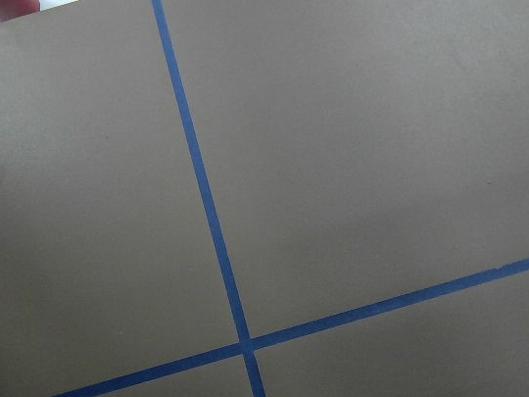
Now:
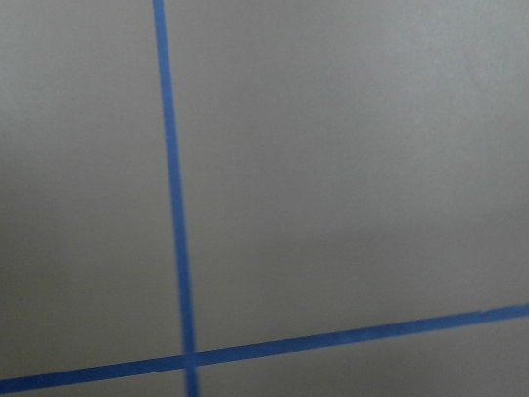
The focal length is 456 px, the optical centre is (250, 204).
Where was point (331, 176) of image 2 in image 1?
[344, 170]
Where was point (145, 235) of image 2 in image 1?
[190, 245]
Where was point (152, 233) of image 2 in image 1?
[196, 243]
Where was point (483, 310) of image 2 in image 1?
[496, 267]
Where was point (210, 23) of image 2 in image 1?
[216, 50]
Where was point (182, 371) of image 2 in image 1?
[242, 356]
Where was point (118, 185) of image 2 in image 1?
[160, 206]
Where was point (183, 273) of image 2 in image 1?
[229, 273]
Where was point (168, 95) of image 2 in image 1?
[190, 120]
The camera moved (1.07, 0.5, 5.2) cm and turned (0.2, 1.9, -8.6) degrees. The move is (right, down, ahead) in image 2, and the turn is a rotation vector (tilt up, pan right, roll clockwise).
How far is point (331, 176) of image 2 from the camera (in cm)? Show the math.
Same point in image 1: (344, 170)
Lens distortion: small
Without the rotation = (344, 170) rotated by (-0.2, -1.9, 8.6) degrees = (332, 185)
Shift in y = 185 - 176 = 9 px, too small to triangulate
Depth by eye ≈ 38.8 cm
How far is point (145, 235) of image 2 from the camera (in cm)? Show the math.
Same point in image 1: (190, 245)
Lens distortion: small
Without the rotation = (190, 245) rotated by (-0.2, -1.9, 8.6) degrees = (169, 236)
Shift in x = 169 - 145 = 24 px
Pixels from centre = 169 - 250 = -81 px
Depth = (focal length * move right - pixels from centre * move ahead) / shift = (456 * 1.07 - (-81) * 5.2) / 24 = (487.92 - (-421.2)) / 24 = 909.12 / 24 = 37.9 cm
